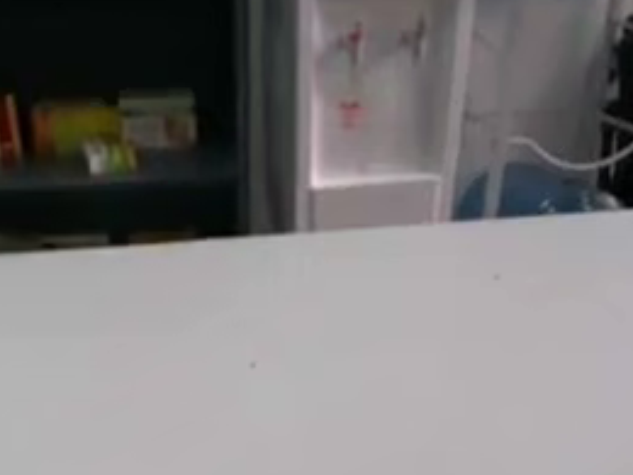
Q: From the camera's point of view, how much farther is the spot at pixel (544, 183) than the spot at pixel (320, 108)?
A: 0.3 meters
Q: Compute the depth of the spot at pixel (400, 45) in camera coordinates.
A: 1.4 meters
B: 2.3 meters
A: A
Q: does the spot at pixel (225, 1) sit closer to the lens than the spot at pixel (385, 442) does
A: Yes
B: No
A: B
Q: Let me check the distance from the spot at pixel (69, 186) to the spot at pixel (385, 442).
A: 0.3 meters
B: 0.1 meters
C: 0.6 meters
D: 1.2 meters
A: D
